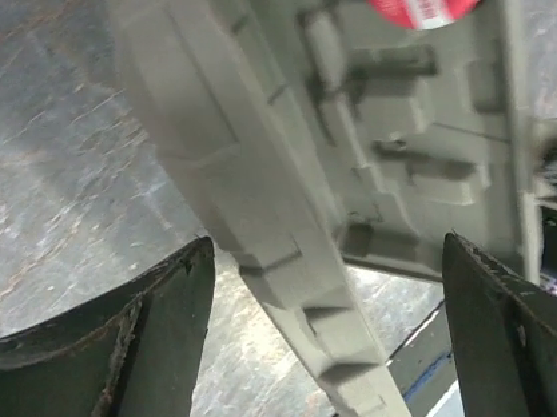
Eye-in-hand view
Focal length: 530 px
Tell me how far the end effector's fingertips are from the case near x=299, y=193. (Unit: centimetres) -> 4.2
